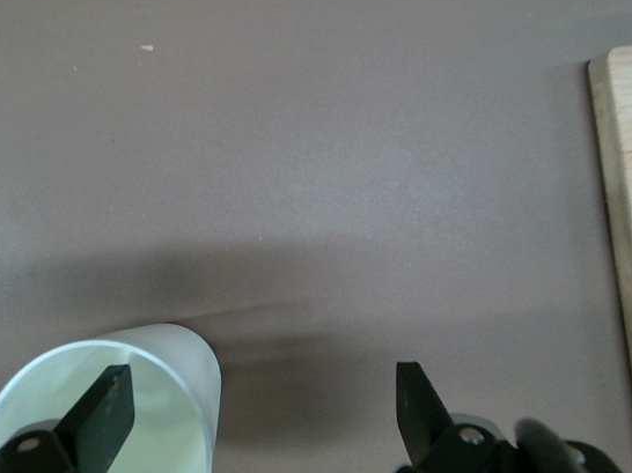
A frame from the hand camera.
<question>With col = 1 - int(2 * x / width), which index would the cup @ [54, 378] get, column 1 or column 0? Answer in JSON.</question>
<answer>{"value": "column 1"}</answer>
<question>If the cup @ [54, 378] were dragged vertically to the bottom of the photo, would the bottom-right quarter contain it? Answer in JSON.</question>
<answer>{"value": "no"}</answer>
